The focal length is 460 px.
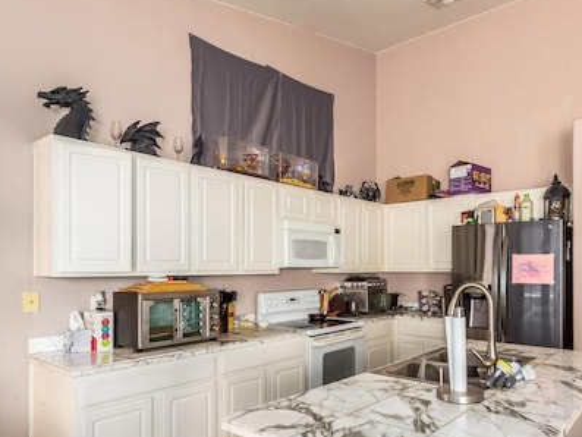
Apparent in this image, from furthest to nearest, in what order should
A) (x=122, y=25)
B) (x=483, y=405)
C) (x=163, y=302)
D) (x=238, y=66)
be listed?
(x=238, y=66) > (x=122, y=25) > (x=163, y=302) > (x=483, y=405)

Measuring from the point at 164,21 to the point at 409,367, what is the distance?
10.0 feet

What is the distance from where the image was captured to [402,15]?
4.43 m

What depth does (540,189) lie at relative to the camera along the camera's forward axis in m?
3.83

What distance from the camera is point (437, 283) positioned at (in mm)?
4622

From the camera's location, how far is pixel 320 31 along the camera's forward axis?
4737 mm

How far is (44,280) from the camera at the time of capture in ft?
9.61

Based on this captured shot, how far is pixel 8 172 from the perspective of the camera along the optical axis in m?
2.87

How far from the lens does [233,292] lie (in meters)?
3.72

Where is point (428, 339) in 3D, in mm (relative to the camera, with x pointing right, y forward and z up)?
(1326, 4203, -1160)

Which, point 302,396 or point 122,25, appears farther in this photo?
point 122,25

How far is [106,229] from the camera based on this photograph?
2.84m

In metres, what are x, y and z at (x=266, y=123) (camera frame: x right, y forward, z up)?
(-0.20, 4.23, 0.83)

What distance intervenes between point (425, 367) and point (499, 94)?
3157mm

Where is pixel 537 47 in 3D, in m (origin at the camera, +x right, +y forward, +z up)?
(2.24, 4.09, 1.55)

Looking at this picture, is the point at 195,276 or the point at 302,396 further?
the point at 195,276

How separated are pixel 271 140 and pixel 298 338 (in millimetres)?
1825

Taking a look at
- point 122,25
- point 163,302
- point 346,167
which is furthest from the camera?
point 346,167

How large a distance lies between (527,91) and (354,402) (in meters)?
3.65

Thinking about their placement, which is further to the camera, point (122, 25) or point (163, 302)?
point (122, 25)

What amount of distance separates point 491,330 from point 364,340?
92.1 inches

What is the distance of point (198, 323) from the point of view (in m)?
3.04

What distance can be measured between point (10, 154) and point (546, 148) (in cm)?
404
